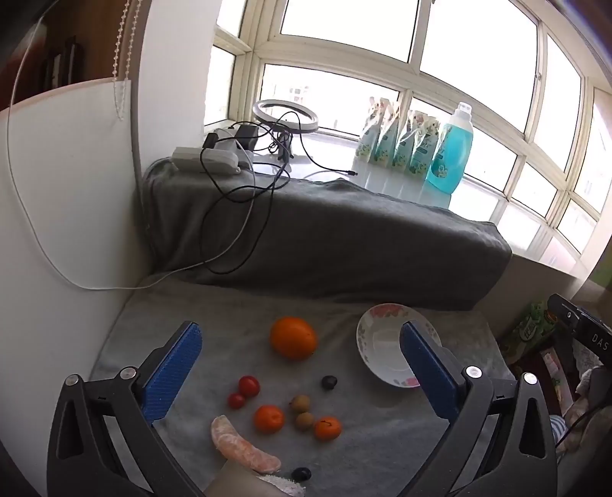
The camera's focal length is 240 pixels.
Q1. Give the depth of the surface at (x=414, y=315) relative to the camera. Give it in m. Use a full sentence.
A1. The camera is separated from the surface at (x=414, y=315) by 0.449 metres.

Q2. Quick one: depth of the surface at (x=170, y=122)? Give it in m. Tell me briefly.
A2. The surface at (x=170, y=122) sits 0.411 metres from the camera.

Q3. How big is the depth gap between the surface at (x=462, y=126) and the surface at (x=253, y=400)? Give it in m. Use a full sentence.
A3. Taking the surface at (x=253, y=400) as the reference, the surface at (x=462, y=126) is farther away by 0.245 metres.

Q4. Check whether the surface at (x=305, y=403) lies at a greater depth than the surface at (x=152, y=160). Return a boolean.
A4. false

